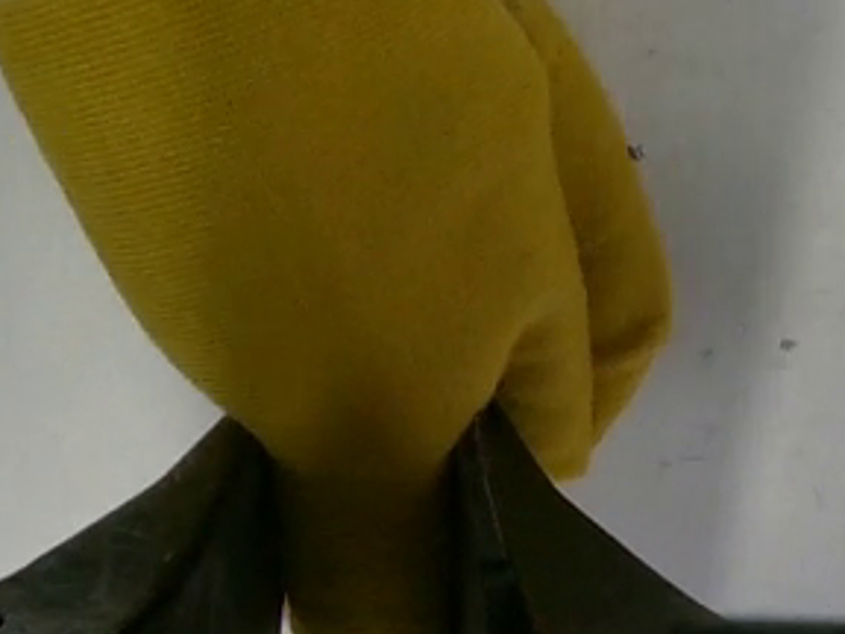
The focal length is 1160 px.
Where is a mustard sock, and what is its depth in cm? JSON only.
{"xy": [335, 145], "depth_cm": 11.0}
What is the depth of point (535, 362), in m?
0.13
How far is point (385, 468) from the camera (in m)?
0.12
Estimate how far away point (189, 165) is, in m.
0.11
